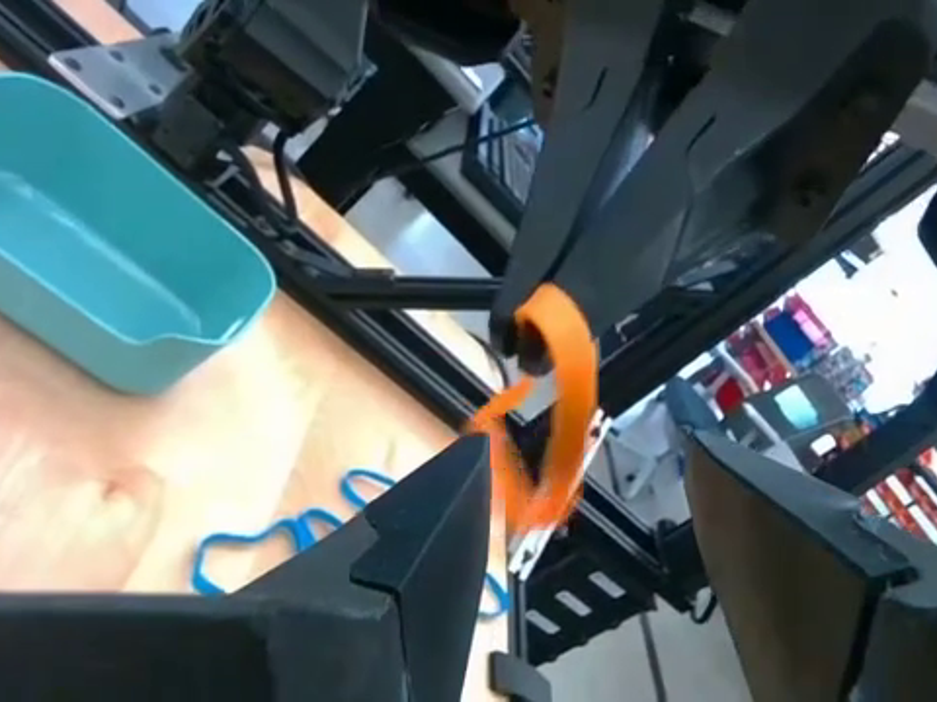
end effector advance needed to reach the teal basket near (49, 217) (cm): 24.3
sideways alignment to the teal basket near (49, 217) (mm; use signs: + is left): +266
